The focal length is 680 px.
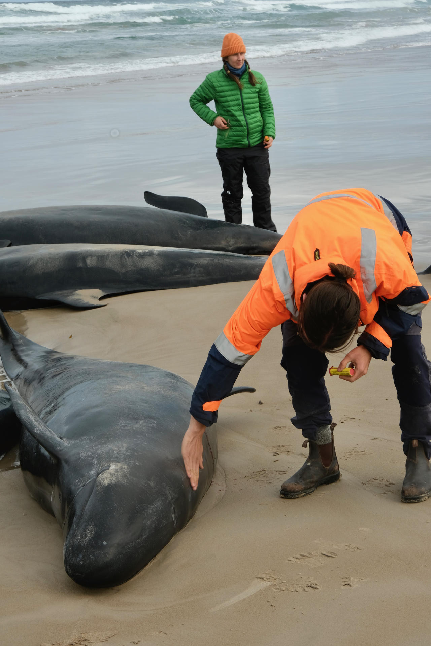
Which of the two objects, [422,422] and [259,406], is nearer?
[422,422]

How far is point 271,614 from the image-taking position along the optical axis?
2.48 metres

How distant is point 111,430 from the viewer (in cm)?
335

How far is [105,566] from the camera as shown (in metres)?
2.74

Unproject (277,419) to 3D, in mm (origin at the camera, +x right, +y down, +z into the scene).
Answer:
(398, 622, 4398)

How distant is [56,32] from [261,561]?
130ft

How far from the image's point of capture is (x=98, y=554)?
9.05ft

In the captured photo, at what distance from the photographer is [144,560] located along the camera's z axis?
2.89 meters

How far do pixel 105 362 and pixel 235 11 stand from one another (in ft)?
171

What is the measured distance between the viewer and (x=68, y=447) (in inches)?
128

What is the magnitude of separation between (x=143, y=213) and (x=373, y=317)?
5.83 metres

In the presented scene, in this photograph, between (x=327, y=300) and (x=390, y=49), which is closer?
(x=327, y=300)

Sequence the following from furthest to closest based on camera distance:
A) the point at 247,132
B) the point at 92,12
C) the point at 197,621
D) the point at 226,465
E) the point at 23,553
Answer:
the point at 92,12
the point at 247,132
the point at 226,465
the point at 23,553
the point at 197,621

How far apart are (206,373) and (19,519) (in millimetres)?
1315

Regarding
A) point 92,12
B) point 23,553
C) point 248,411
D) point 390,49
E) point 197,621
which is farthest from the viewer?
point 92,12

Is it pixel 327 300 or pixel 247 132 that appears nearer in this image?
pixel 327 300

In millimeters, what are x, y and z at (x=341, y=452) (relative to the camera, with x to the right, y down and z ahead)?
(721, 737, 3893)

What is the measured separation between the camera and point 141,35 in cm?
3647

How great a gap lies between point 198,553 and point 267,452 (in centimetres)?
109

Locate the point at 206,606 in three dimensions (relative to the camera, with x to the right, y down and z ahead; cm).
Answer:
(-3, 108, 259)

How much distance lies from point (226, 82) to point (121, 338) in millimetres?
4128

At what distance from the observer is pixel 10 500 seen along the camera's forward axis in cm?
366

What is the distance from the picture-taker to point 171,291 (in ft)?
23.6
